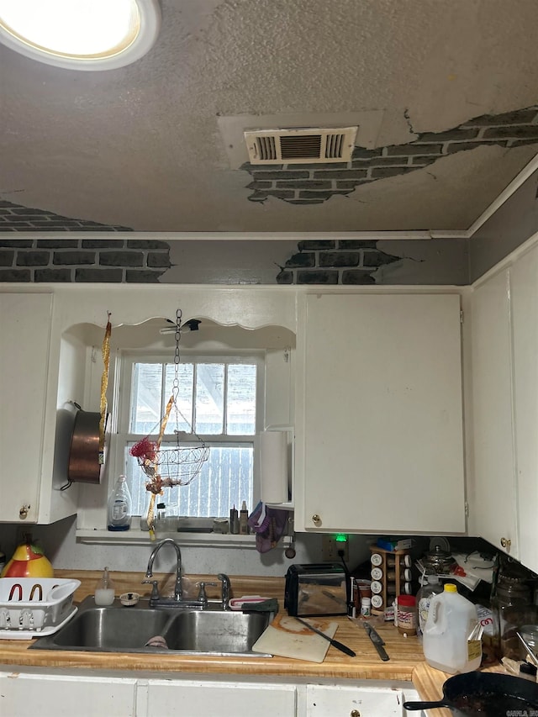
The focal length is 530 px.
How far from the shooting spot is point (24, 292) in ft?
7.36

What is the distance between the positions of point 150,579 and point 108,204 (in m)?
1.56

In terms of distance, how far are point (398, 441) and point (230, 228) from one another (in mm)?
1099

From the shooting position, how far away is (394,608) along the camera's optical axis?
6.77ft

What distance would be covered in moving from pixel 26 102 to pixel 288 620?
1.94 m

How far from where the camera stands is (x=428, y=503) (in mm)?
2023

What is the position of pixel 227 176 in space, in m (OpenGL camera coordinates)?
(-0.13, 0.59, -1.71)

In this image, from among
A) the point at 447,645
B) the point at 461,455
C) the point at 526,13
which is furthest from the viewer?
the point at 461,455

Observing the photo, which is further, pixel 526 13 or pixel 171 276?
pixel 171 276

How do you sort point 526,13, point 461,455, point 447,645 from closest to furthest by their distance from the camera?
point 526,13 → point 447,645 → point 461,455

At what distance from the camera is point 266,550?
7.59ft

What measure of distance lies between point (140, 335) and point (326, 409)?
39.5 inches

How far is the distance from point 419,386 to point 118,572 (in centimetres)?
157

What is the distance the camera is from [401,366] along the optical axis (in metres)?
2.10

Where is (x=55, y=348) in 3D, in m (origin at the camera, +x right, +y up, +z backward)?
(-0.89, 0.04, -2.22)

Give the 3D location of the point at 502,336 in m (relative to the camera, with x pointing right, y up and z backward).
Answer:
(0.79, 0.07, -1.78)

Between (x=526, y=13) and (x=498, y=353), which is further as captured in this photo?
(x=498, y=353)

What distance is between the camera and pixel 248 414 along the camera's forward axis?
101 inches

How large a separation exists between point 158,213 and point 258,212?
389 mm

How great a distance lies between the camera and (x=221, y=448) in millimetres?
2541

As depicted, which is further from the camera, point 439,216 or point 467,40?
point 439,216

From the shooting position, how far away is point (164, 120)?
1393 millimetres

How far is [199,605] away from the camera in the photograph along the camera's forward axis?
2.21 metres
